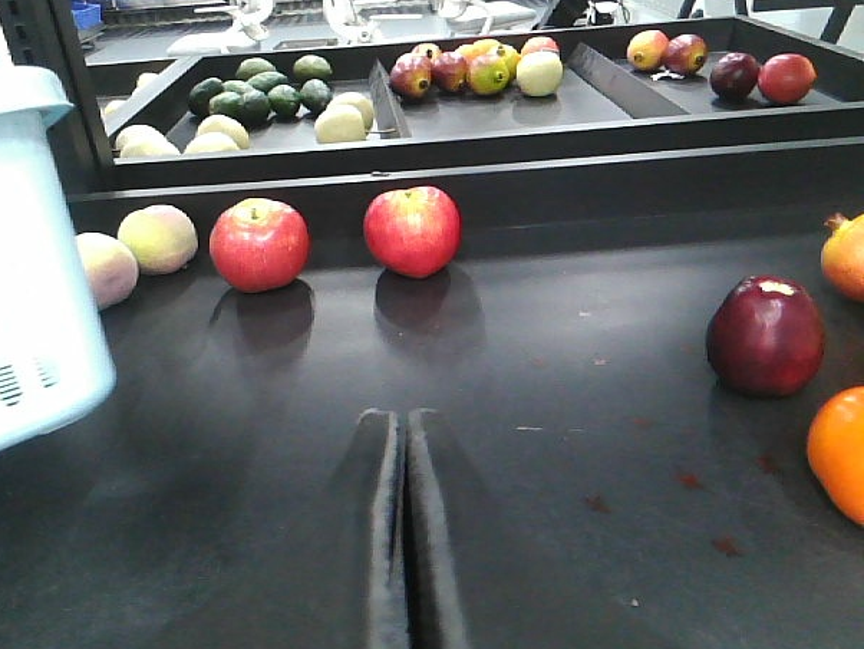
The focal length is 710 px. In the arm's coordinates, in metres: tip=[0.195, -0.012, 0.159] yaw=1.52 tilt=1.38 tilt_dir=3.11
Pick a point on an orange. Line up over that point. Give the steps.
Orange: pixel (837, 430)
Going straight down, the gripper lands: below the image
Error right in the image: about 0.248 m
Error up in the image: about 0.223 m
Image right, in the arm's axes = (cos(yaw), sin(yaw)) = (cos(1.52), sin(1.52)) = (0.051, 0.999)
Image up, in the arm's axes = (-sin(yaw), cos(yaw)) = (-0.999, 0.051)
Move = error right * image right + error up * image up = 0.248 * (0.051, 0.999) + 0.223 * (-0.999, 0.051) = (-0.210, 0.259) m
New position = tip + move = (0.195, -0.012) + (-0.210, 0.259) = (-0.015, 0.247) m
Length of the move = sqrt((-0.210)^2 + 0.259^2) = 0.333 m
Already lined up (within 0.02 m)? 0.333 >= 0.02, so no
